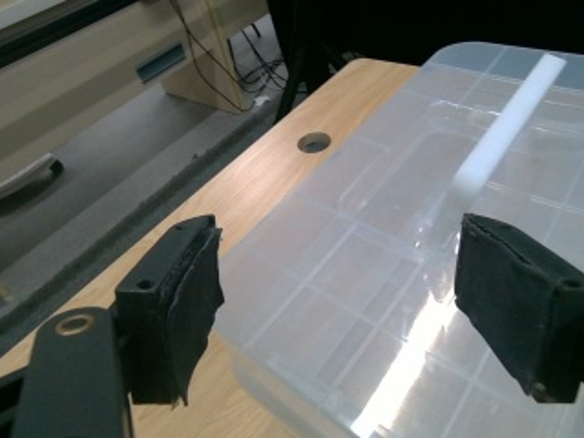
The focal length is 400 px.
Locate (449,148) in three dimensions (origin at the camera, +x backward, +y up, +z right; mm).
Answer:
(-255, 46, 103)

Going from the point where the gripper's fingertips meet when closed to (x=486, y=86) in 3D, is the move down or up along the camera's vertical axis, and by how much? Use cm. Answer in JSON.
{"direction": "up", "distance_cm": 9.8}

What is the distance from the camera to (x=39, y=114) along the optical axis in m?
1.21

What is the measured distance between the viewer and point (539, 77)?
0.640 feet

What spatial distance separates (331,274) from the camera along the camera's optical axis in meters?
0.20

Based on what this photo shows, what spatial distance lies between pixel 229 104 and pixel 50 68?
75.1cm

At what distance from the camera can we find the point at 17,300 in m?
1.29

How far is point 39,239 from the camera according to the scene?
146.9cm

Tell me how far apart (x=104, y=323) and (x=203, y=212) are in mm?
456

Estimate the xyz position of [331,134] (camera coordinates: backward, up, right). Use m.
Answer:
(-0.581, 0.125, 0.058)

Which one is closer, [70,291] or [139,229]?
[70,291]

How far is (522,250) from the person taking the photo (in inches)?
3.15

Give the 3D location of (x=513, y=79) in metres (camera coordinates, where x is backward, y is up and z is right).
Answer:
(-0.285, 0.102, 0.162)

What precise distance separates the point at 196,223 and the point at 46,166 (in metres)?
1.96

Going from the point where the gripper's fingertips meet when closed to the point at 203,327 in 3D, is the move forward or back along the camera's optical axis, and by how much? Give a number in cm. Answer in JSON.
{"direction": "back", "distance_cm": 2.3}

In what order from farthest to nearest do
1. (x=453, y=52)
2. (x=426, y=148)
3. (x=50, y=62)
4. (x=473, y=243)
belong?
(x=50, y=62), (x=453, y=52), (x=426, y=148), (x=473, y=243)

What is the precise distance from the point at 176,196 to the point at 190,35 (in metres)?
0.61

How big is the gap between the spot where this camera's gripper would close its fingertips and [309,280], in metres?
0.10

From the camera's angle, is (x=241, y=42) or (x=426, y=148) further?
(x=241, y=42)

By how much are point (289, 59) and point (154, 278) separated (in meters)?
1.63

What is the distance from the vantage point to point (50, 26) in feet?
2.85

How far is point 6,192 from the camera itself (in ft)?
5.26

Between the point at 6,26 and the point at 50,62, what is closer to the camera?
the point at 6,26

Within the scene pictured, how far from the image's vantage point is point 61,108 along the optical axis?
124.7 cm

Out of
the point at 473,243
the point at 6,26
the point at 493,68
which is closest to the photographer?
the point at 473,243

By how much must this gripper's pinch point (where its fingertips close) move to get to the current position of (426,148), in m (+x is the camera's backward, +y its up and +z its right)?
(-0.145, 0.048, 0.076)

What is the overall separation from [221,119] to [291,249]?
168.1 cm
